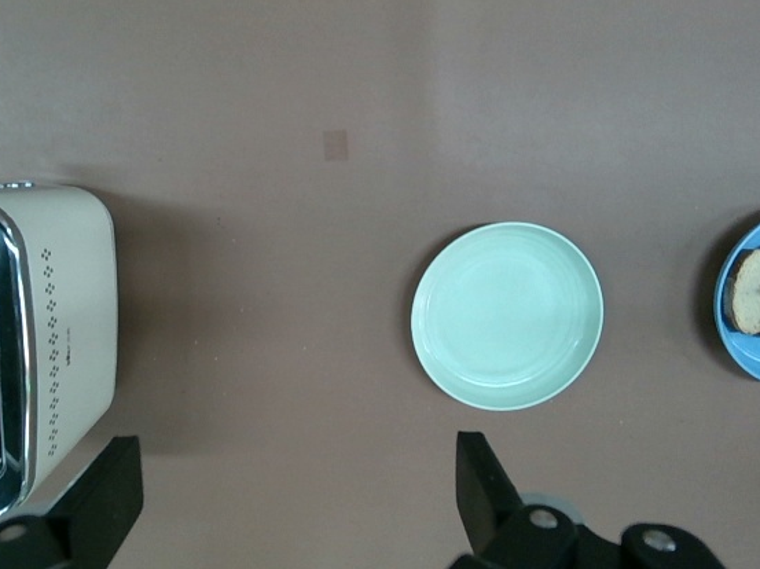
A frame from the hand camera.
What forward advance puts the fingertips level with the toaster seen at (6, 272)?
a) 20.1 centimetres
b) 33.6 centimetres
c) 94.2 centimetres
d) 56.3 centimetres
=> a) 20.1 centimetres
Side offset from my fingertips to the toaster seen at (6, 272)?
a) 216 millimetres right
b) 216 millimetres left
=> b) 216 millimetres left
